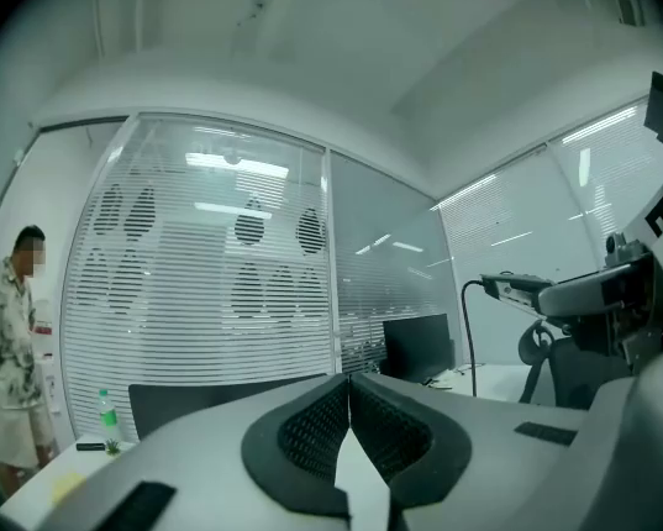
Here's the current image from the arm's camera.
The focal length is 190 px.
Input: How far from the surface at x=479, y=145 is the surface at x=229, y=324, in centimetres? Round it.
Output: 237
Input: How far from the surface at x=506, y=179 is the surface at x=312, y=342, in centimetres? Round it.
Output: 190
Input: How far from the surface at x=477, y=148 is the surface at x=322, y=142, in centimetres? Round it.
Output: 146
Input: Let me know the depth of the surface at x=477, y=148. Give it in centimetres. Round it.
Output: 134
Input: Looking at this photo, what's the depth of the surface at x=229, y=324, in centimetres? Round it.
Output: 68
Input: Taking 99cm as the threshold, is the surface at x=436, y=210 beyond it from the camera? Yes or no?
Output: Yes.
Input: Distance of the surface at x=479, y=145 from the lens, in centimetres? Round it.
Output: 132
